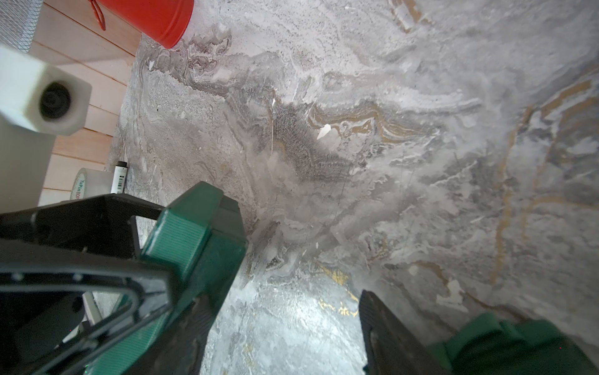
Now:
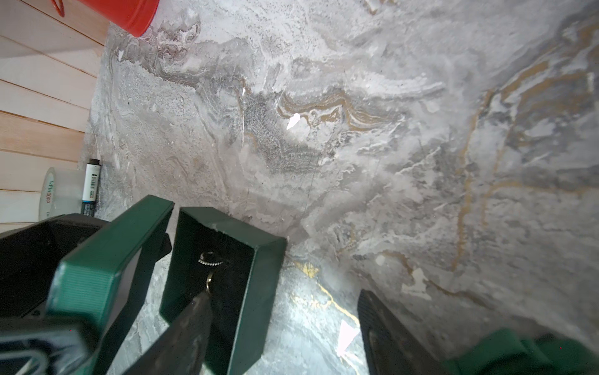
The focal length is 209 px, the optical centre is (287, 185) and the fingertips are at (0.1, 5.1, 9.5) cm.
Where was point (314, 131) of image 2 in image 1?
[345, 141]
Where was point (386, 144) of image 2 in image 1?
[420, 156]
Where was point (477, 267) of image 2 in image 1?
[517, 281]
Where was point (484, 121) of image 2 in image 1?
[523, 137]
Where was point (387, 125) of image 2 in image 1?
[421, 138]
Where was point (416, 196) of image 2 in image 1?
[451, 208]
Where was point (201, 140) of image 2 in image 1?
[230, 147]
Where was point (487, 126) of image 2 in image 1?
[527, 142]
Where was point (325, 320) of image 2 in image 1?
[355, 327]
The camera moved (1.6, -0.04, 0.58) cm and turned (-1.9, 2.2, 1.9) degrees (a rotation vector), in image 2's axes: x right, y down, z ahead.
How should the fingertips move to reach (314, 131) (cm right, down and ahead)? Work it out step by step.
Same point in image 1: (345, 141)
Lens distortion: small
Without the rotation = (345, 141) rotated by (1.9, -2.2, -1.9) degrees = (335, 132)
Parallax in x = 335 - 314 = 21 px
Pixels from centre = 335 - 287 = 48 px
Depth = (focal length * move right - pixels from centre * move ahead) / parallax = (209 * 1.6 - 48 * 0.58) / 21 = (334.4 - 27.84) / 21 = 306.56 / 21 = 14.6 cm
Right of the camera ≈ 1.8 cm
Down from the camera ≈ -3.5 cm
From the fingertips = (right, down, depth) - fingertips = (1.8, -3.5, 14.6) - (0.1, 5.1, 9.5) = (1.7, -8.6, 5.1) cm
If I closed now, would that point be between the fingertips? no
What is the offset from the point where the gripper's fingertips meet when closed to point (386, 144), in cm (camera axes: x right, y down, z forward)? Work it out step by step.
Same point in image 1: (420, 156)
Lens distortion: small
Without the rotation = (420, 156) rotated by (1.9, -2.2, -1.9) degrees = (409, 145)
Parallax in x = 409 - 386 = 23 px
Pixels from centre = 409 - 287 = 122 px
Depth = (focal length * move right - pixels from centre * move ahead) / parallax = (209 * 1.6 - 122 * 0.58) / 23 = (334.4 - 70.76) / 23 = 263.64 / 23 = 11.5 cm
Right of the camera = (x - centre x) * depth / focal length = (386 - 287) * 11.5 / 209 = 5.4 cm
Down from the camera = (y - centre y) * depth / focal length = (144 - 185) * 11.5 / 209 = -2.3 cm
From the fingertips = (right, down, depth) - fingertips = (5.4, -2.3, 11.5) - (0.1, 5.1, 9.5) = (5.3, -7.4, 2.0) cm
If I closed now, would that point be between the fingertips? no
